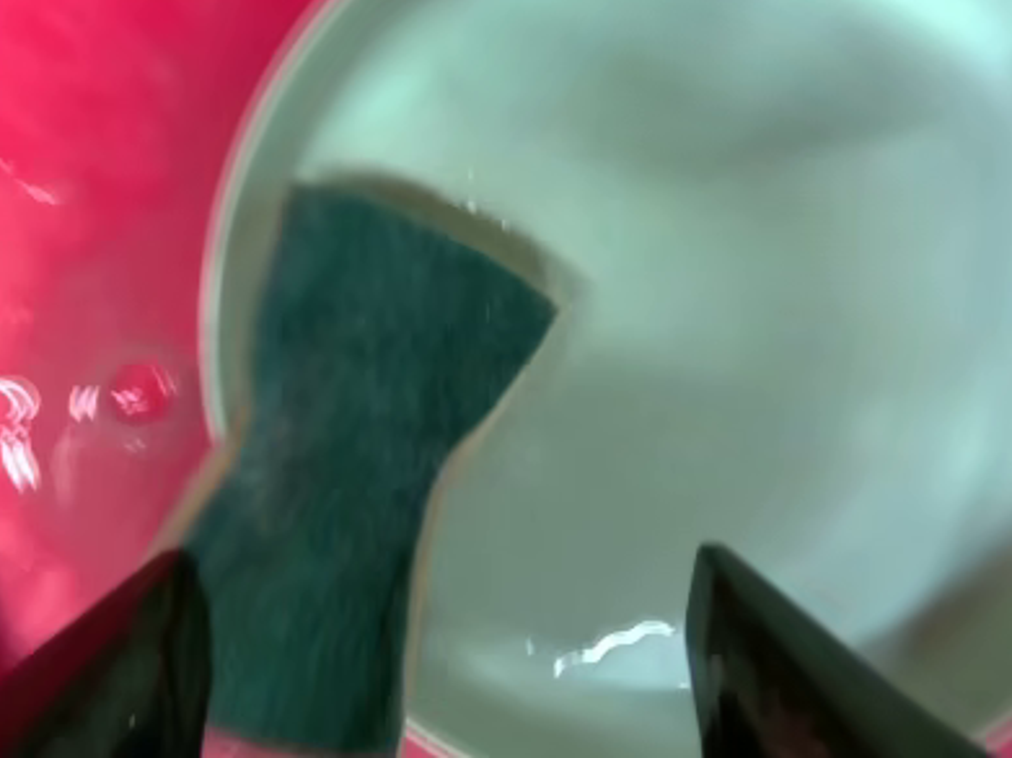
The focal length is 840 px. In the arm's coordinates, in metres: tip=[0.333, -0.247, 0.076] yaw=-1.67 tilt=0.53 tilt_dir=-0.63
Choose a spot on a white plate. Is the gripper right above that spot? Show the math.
White plate: at (692, 42)
Where the gripper would land: (352, 476)
Error right in the picture ≈ 0.069 m
Error up in the picture ≈ 0.085 m
Picture right, in the arm's axes = (cos(yaw), sin(yaw)) = (cos(-1.67), sin(-1.67)) = (-0.099, -0.995)
Picture up, in the arm's axes = (-sin(yaw), cos(yaw)) = (0.995, -0.099)
Move = error right × picture right + error up × picture up = 0.069 × (-0.099, -0.995) + 0.085 × (0.995, -0.099) = (0.078, -0.077) m
New position = tip + move = (0.333, -0.247) + (0.078, -0.077) = (0.411, -0.324) m
Distance to move = √(0.078² + (-0.077)²) = 0.110 m
Lined up (within 0.02 m)? 0.110 ≥ 0.02, so no
